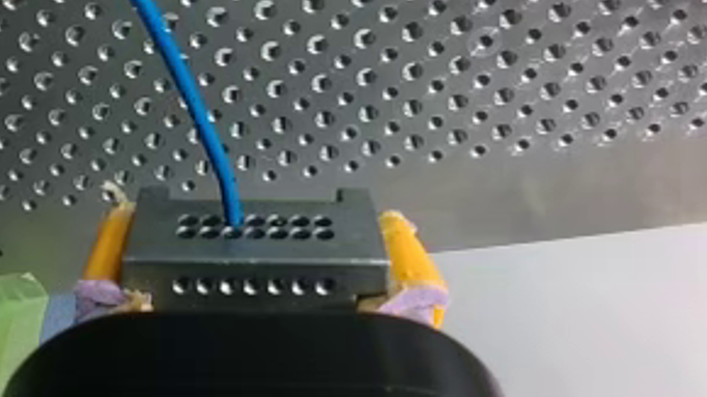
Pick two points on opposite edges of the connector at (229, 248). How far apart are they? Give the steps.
Real size ≈ 4.0 cm
Edges: (123, 248), (383, 248)
Apparent size = 383 - 123 = 260 px
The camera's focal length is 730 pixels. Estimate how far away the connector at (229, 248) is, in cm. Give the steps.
Depth = focal length × real size / apparent size = 730 × 4.0 / 260 = 11.2 cm
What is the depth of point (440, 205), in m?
0.372
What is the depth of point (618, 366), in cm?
48.8
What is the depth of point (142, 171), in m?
0.355
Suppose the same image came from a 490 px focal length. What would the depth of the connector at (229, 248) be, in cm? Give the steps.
Depth = focal length × real size / apparent size = 490 × 4.0 / 260 = 7.5 cm
